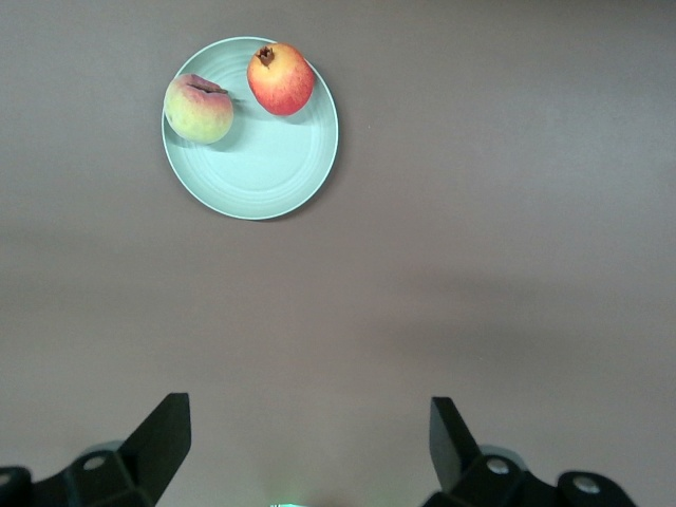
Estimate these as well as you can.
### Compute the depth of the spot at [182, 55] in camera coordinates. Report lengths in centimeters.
about 52.5 centimeters

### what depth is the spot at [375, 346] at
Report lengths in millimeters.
about 608 millimeters

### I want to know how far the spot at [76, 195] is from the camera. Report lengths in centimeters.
about 56.1 centimeters

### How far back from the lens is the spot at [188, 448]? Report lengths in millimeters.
about 147 millimeters

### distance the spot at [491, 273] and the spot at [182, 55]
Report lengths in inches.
about 20.2 inches

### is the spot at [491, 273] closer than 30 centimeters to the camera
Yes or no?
no

